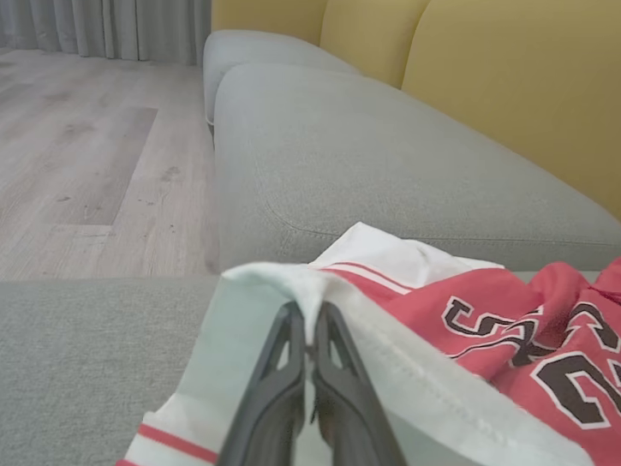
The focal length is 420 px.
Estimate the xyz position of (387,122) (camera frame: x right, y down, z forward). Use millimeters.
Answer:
(139, -197, 783)

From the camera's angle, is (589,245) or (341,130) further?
(341,130)

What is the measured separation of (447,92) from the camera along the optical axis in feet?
3.982

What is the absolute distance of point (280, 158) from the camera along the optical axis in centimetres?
60.3

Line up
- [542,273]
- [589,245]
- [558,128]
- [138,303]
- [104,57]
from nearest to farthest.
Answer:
[138,303] < [542,273] < [589,245] < [558,128] < [104,57]

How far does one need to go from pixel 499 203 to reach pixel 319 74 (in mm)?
782

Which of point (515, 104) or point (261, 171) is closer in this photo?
point (261, 171)

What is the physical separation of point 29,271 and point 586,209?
1.000 metres

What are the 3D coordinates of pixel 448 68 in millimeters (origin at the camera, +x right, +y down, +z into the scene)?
(385, -457, 1220)

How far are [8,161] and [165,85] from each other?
134.6 cm

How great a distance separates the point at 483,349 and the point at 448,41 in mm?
1229

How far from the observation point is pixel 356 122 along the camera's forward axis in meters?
0.752

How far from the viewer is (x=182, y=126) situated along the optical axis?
1857 millimetres

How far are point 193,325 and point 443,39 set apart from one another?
1277mm

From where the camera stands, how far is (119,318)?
232mm

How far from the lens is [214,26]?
250.2 cm

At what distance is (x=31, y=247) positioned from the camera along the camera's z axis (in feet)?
2.993

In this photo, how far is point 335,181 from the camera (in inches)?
20.94

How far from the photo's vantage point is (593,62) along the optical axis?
0.759m

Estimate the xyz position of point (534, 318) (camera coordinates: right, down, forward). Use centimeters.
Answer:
(12.3, 4.7, 22.5)

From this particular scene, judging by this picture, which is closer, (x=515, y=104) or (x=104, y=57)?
(x=515, y=104)

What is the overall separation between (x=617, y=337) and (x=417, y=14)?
1.437 m

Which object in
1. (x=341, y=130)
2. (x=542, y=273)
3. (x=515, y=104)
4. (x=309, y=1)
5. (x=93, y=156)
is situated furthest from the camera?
(x=309, y=1)
